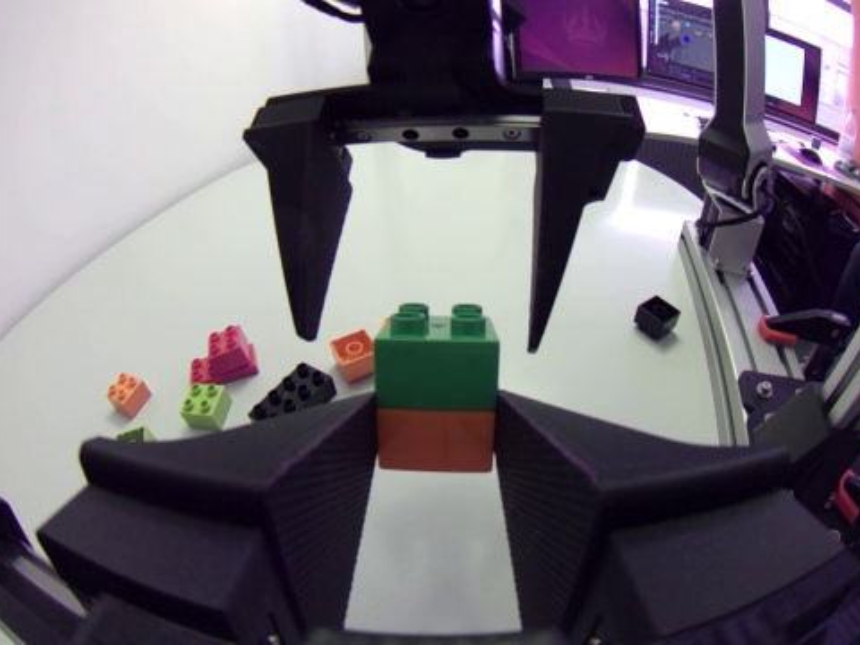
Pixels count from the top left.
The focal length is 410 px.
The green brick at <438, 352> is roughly three centimetres across.
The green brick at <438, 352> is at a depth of ten centimetres.
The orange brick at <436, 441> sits eleven centimetres from the camera.
